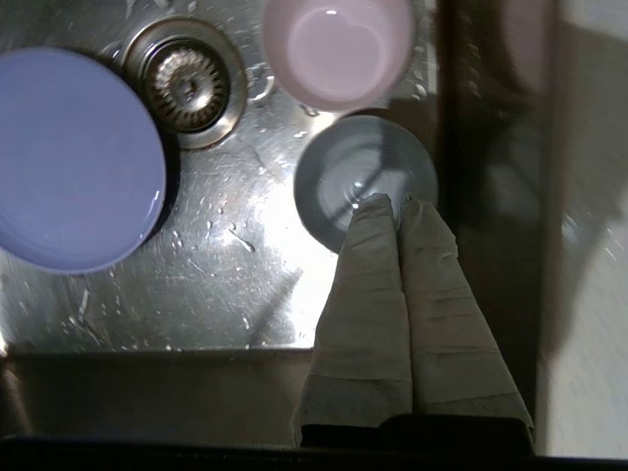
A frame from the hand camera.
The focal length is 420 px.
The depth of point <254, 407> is 37 cm.
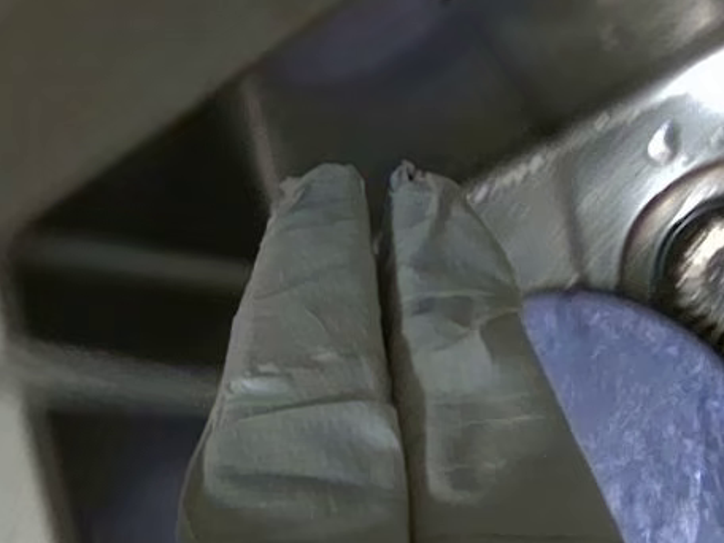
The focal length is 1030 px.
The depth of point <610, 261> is 53 cm.
